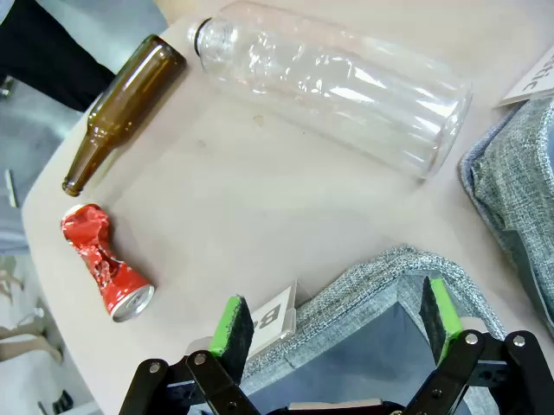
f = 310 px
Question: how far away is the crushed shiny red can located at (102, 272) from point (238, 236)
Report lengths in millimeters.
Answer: about 133 millimeters

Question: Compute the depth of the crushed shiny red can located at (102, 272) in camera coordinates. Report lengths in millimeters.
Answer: about 255 millimeters

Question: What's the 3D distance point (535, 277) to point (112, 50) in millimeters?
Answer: about 1894 millimeters

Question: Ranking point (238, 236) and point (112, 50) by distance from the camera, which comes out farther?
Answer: point (112, 50)

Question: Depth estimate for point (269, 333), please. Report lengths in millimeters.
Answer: about 184 millimeters

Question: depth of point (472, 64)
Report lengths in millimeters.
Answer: about 219 millimeters

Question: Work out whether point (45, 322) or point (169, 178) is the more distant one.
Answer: point (45, 322)

